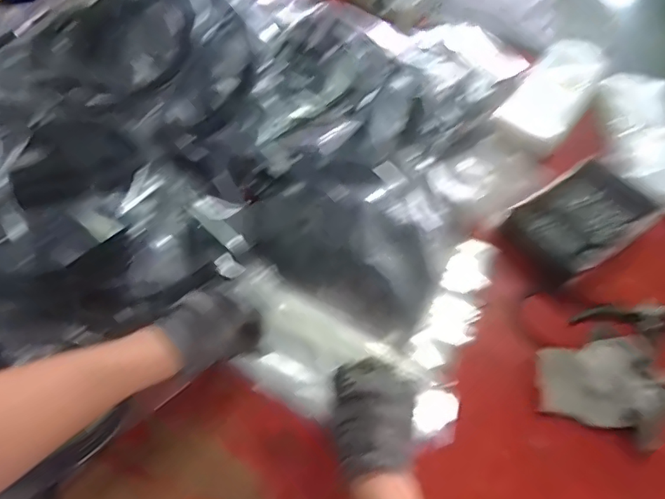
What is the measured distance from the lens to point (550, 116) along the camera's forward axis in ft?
2.76

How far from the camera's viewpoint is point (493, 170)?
2.517ft

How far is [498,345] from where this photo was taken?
0.61 m

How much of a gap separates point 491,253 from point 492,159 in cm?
17.9

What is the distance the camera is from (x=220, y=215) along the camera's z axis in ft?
2.04

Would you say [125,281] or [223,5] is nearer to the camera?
[125,281]

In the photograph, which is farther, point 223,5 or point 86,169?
point 223,5

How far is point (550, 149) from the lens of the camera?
0.81 m

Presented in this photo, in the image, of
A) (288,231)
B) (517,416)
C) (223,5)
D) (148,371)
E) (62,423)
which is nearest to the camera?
(62,423)

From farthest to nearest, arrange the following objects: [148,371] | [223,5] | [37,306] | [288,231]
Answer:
1. [223,5]
2. [288,231]
3. [37,306]
4. [148,371]

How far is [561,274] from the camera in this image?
671 millimetres

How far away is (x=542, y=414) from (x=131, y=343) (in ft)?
1.43

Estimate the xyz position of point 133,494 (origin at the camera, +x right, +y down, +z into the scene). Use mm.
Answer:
(-197, 242, 493)

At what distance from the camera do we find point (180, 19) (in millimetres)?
690

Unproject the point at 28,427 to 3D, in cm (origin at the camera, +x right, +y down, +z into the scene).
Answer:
(-22.3, 13.0, 36.3)

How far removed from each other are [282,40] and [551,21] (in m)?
0.74

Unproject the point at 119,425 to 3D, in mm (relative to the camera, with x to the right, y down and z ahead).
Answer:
(-221, 182, 515)

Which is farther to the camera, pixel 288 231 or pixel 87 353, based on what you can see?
pixel 288 231

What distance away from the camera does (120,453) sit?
0.51 meters

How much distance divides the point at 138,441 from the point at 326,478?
19.7 cm

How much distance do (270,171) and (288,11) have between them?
11.78 inches

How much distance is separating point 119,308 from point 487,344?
1.397ft

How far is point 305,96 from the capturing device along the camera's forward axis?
0.70 metres
